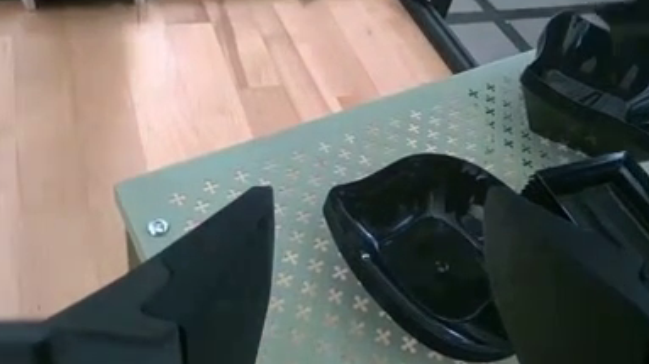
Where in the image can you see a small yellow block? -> This image doesn't seem to have a small yellow block in it.
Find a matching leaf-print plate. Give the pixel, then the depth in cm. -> I can't spot any matching leaf-print plate.
